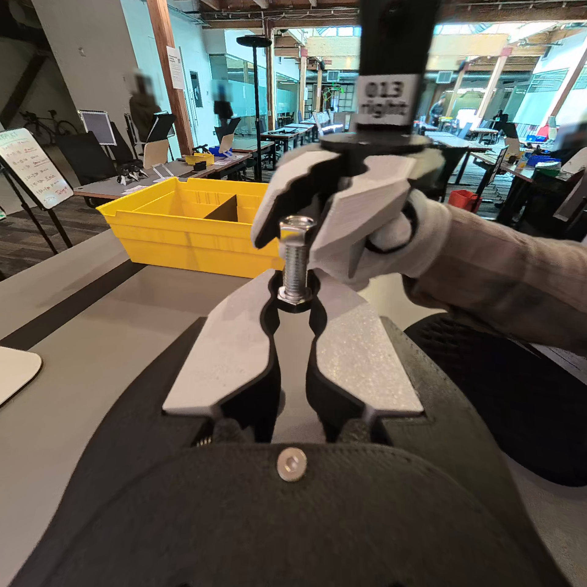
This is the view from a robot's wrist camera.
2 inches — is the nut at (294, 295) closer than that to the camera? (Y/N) N
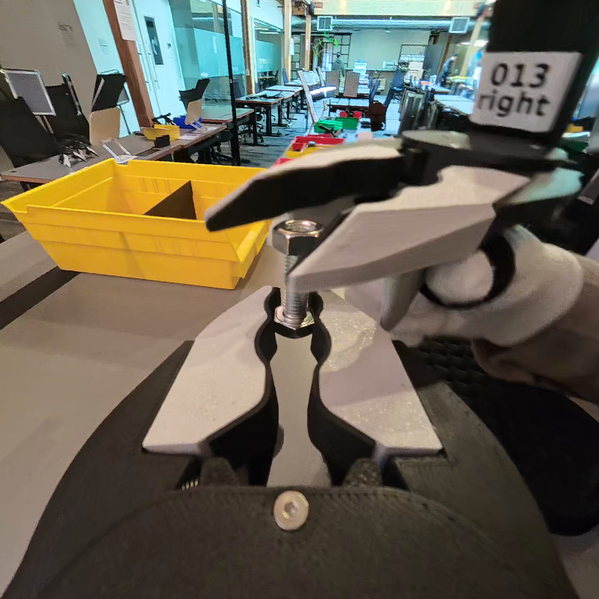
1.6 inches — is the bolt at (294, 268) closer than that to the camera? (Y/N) N
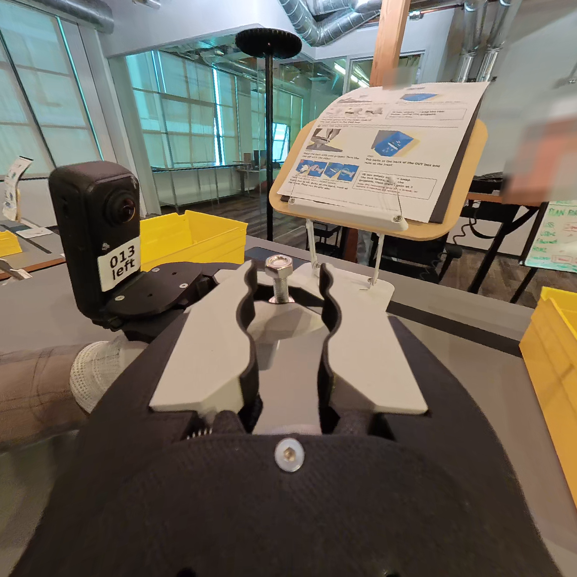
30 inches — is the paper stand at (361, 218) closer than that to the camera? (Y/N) Y
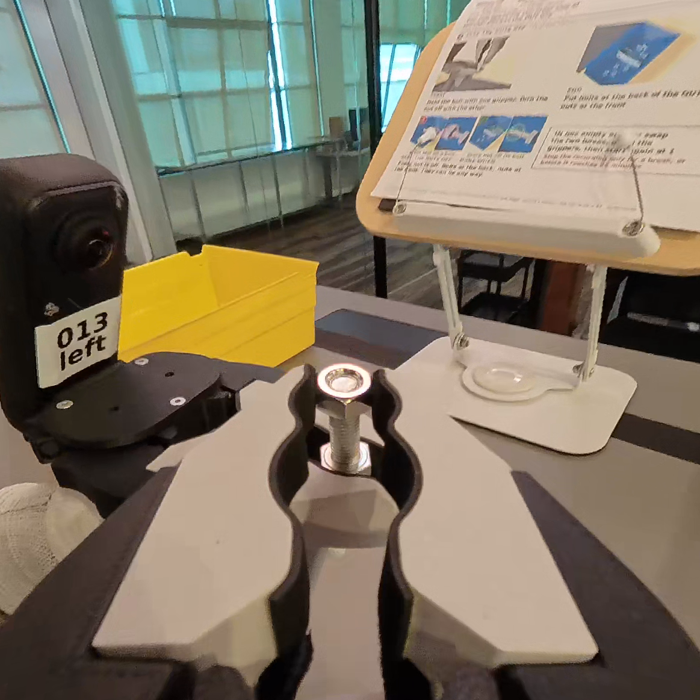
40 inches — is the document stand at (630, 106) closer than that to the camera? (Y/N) Y
